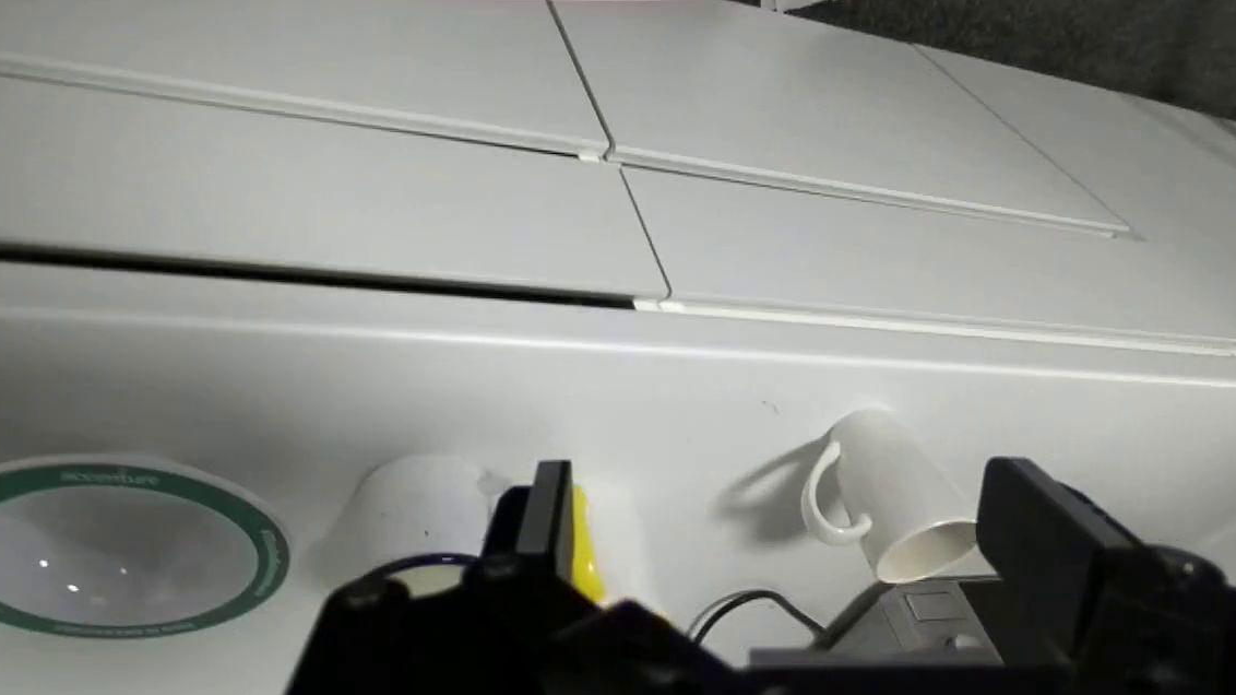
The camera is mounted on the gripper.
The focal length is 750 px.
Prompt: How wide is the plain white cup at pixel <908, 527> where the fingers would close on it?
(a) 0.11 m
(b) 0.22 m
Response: (a)

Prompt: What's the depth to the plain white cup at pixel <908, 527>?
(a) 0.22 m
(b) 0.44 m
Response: (b)

